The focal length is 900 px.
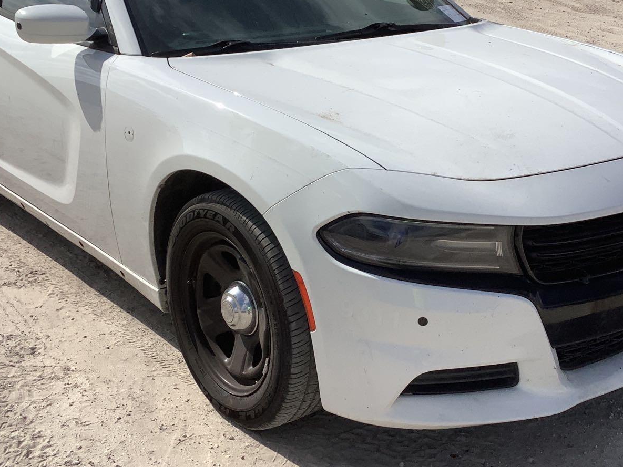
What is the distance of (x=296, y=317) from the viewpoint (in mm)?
2600

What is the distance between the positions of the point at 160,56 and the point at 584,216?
1614mm

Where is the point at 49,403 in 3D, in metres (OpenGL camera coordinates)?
(-0.92, -0.59, -3.19)

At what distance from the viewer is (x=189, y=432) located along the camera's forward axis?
3.03m

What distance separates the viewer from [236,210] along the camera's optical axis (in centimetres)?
271

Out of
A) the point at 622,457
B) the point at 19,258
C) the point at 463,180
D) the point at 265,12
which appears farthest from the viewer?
the point at 19,258

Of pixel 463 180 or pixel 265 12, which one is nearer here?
pixel 463 180

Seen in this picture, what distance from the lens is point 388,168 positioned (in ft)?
7.98

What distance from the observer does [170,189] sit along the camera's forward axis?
305 centimetres

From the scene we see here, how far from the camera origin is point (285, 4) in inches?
141

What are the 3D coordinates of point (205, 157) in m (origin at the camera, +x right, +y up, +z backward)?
(-0.33, 0.23, -2.78)

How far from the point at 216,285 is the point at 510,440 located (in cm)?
111

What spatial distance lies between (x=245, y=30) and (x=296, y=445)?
1.54 metres

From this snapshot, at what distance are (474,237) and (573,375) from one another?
1.79 feet

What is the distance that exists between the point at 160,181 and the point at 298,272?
0.73 meters

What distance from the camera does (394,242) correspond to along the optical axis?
241 centimetres

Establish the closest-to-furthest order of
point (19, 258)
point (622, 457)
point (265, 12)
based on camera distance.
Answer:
point (622, 457) < point (265, 12) < point (19, 258)

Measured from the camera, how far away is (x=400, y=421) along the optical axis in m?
2.52

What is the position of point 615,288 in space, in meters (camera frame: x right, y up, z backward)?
(0.86, -0.16, -2.53)

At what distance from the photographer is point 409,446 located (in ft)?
9.74

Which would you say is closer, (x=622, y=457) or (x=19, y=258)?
(x=622, y=457)

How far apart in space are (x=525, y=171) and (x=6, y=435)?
6.18ft

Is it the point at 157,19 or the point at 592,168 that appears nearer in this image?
the point at 592,168
